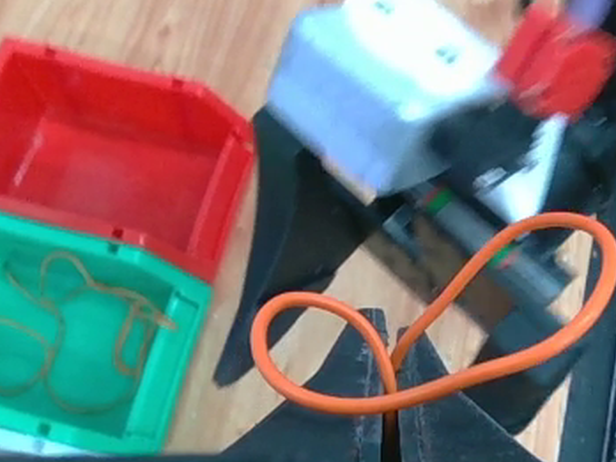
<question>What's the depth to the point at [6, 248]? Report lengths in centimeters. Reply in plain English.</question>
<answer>In camera coordinates, the point at [6, 248] has a depth of 52.4 cm.</answer>
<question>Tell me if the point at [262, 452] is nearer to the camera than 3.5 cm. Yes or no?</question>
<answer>No.</answer>
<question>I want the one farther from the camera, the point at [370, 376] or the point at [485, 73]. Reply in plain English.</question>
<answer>When the point at [370, 376] and the point at [485, 73] are compared by camera distance, the farther is the point at [485, 73].</answer>
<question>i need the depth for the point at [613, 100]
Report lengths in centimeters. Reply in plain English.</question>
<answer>Looking through the camera, the point at [613, 100] is about 23.1 cm away.</answer>
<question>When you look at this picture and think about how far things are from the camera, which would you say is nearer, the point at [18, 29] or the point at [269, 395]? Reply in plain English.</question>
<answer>In this photo, of the point at [18, 29] and the point at [269, 395], the one closer to the camera is the point at [269, 395].</answer>
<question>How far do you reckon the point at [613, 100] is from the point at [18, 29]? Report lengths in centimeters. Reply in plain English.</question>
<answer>The real-world distance between the point at [613, 100] and the point at [18, 29] is approximately 52.7 cm.</answer>
